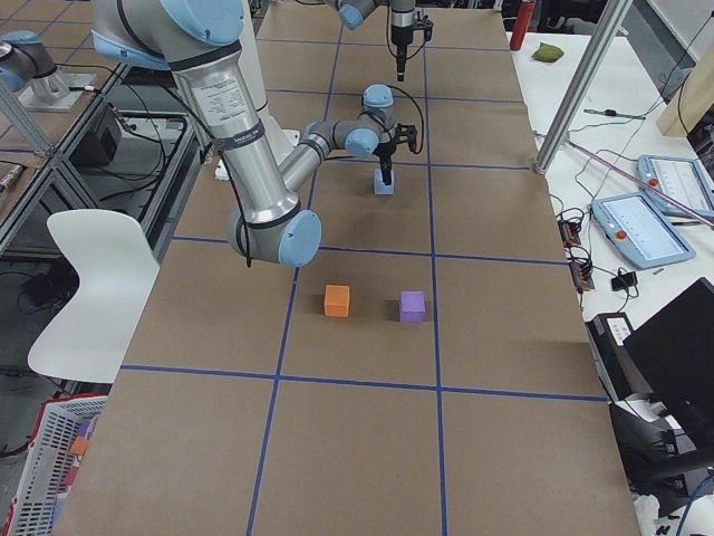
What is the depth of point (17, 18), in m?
2.120
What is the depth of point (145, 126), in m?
2.689
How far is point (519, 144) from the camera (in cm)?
152.4
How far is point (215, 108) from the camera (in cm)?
65.6
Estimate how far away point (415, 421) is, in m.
0.960
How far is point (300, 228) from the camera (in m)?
0.789
